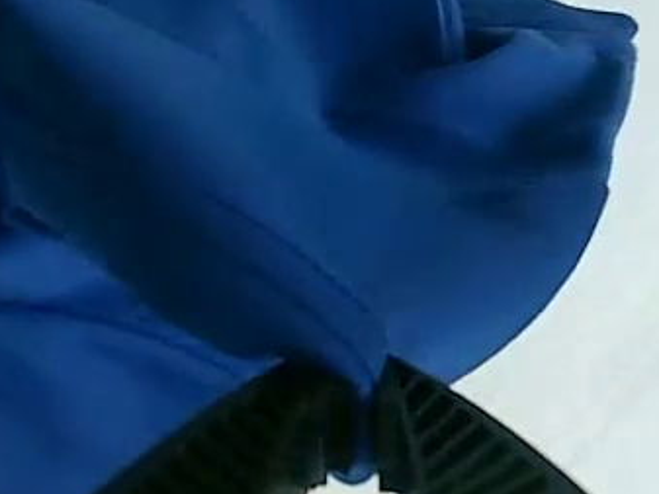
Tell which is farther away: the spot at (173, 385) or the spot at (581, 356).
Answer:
The spot at (581, 356)
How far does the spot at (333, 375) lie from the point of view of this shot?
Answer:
13.1 cm
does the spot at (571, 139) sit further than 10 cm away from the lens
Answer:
Yep
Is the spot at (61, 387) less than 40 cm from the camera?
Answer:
Yep
